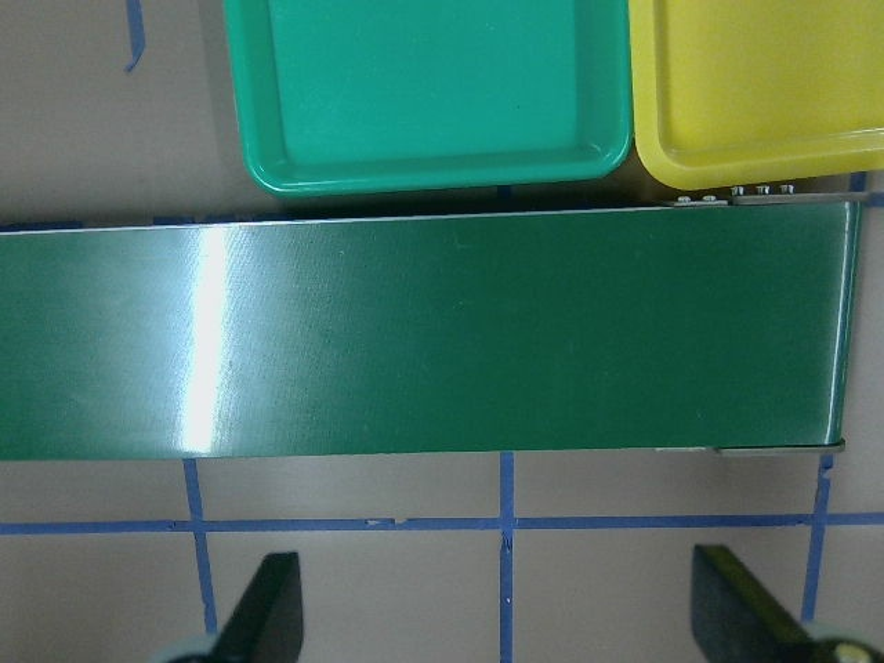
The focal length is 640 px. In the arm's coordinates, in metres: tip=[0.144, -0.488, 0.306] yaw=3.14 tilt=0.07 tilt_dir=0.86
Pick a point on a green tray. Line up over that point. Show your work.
Green tray: pixel (366, 95)
Spot straight below the gripper: (483, 359)
Error right in the picture ≈ -0.073 m
Error up in the picture ≈ 0.169 m
Picture right, in the arm's axes = (cos(yaw), sin(yaw)) = (cos(3.14), sin(3.14)) = (-1.000, 0.002)
Picture up, in the arm's axes = (-sin(yaw), cos(yaw)) = (-0.002, -1.000)
Move = error right × picture right + error up × picture up = -0.073 × (-1.000, 0.002) + 0.169 × (-0.002, -1.000) = (0.073, -0.169) m
Target = tip + move = (0.144, -0.488) + (0.073, -0.169) = (0.217, -0.657) m
Length of the move = √(0.073² + (-0.169)²) = 0.184 m
Lined up to begin with (within 0.02 m)? 0.184 ≥ 0.02, so no
